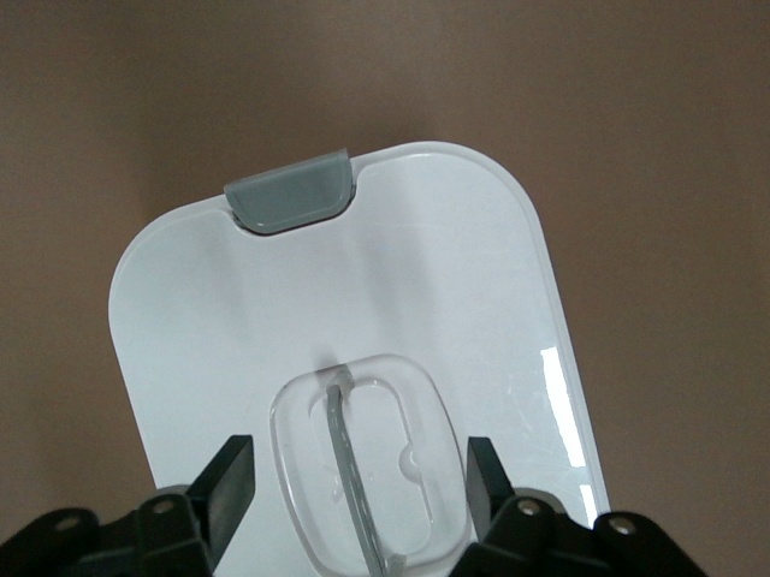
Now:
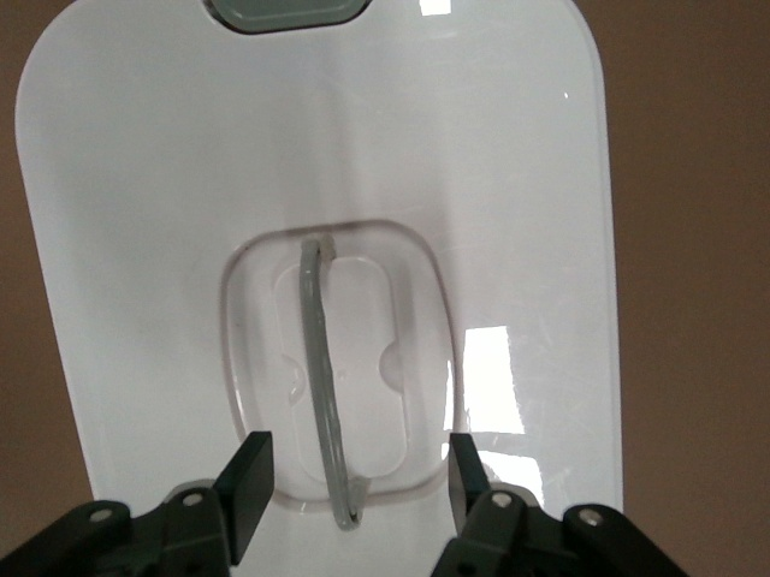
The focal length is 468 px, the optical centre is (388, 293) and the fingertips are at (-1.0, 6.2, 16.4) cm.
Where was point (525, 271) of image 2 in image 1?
[502, 378]
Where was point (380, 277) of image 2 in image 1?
[390, 396]
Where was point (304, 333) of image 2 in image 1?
[333, 443]
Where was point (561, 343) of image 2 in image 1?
[540, 429]
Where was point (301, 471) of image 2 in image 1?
[349, 555]
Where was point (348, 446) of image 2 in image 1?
[383, 531]
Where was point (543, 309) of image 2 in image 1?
[521, 405]
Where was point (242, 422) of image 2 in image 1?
[298, 521]
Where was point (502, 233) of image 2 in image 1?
[480, 352]
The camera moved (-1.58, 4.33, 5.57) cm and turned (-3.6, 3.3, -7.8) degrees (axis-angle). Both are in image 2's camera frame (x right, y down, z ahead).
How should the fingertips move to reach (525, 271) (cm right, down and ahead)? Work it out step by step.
In image 1: (502, 378)
Lens distortion: small
Without the rotation = (502, 378) rotated by (3.6, -3.3, 7.8) degrees = (463, 360)
Disparity in y = 360 - 271 = 89 px
Pixels from centre = 360 - 293 = 67 px
Depth = (focal length * move down - pixels from centre * move ahead) / disparity = (468 * 4.33 - 67 * 5.57) / 89 = (2026.44 - 373.19) / 89 = 1653.25 / 89 = 18.6 cm
Right of the camera = (x - centre x) * depth / focal length = (525 - 388) * 18.6 / 468 = 5.4 cm
Down from the camera = (y - centre y) * depth / focal length = (271 - 293) * 18.6 / 468 = -0.9 cm
From the fingertips = (right, down, depth) - fingertips = (5.4, -0.9, 18.6) - (-1.0, 6.2, 16.4) = (6.4, -7.1, 2.2) cm
Between the fingers? no
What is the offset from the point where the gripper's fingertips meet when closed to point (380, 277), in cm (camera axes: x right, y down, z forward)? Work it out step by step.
In image 1: (390, 396)
Lens distortion: small
Without the rotation = (390, 396) rotated by (3.6, -3.3, 7.8) degrees = (351, 363)
Disparity in y = 363 - 277 = 86 px
Pixels from centre = 363 - 293 = 70 px
Depth = (focal length * move down - pixels from centre * move ahead) / disparity = (468 * 4.33 - 70 * 5.57) / 86 = (2026.44 - 389.9) / 86 = 1636.54 / 86 = 19.0 cm
Right of the camera = (x - centre x) * depth / focal length = (380 - 388) * 19.0 / 468 = -0.3 cm
Down from the camera = (y - centre y) * depth / focal length = (277 - 293) * 19.0 / 468 = -0.6 cm
From the fingertips = (right, down, depth) - fingertips = (-0.3, -0.6, 19.0) - (-1.0, 6.2, 16.4) = (0.7, -6.8, 2.6) cm
Between the fingers? no
